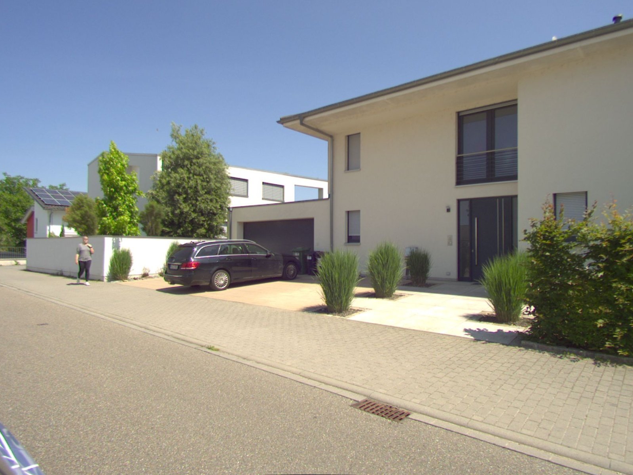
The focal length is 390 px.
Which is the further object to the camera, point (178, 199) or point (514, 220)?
point (178, 199)

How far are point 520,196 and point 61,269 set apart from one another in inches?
751

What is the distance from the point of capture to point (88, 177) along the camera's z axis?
88.8ft

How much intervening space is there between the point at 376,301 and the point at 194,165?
42.0 feet

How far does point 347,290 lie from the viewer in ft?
27.4

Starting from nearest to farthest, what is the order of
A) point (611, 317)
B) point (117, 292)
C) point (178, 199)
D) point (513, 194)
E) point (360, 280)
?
point (611, 317), point (360, 280), point (513, 194), point (117, 292), point (178, 199)

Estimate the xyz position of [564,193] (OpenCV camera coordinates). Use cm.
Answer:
(611, -106, 981)

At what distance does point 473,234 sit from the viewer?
1213cm

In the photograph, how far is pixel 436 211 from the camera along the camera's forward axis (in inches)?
503

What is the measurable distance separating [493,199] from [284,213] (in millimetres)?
8536

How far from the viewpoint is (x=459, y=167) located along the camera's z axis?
12.4m

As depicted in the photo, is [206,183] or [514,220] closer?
[514,220]

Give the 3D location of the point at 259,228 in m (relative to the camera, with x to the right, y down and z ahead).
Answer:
(-2.76, -0.40, 18.98)

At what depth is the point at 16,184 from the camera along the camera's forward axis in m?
49.9

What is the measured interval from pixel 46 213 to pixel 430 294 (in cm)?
3395

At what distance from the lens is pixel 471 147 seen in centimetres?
1238

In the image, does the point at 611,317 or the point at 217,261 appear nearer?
the point at 611,317

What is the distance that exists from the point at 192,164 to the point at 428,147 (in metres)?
11.9

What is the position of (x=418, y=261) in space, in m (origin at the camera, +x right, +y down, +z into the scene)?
(2.93, 0.66, 11.43)

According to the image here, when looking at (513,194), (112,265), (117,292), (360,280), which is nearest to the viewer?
(360,280)

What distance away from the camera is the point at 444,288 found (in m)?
10.9

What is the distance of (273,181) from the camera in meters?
27.5

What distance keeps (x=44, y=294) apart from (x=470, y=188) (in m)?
13.2
